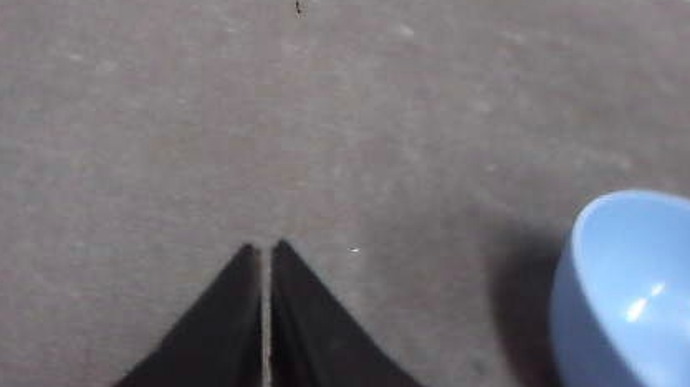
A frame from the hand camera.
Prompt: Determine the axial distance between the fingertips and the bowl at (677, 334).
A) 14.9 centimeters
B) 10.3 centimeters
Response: A

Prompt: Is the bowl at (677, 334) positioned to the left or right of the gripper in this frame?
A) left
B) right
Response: B

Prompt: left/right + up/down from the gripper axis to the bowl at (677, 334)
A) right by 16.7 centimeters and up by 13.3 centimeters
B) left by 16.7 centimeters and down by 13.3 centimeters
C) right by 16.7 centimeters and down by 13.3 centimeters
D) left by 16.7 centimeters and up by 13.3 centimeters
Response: C

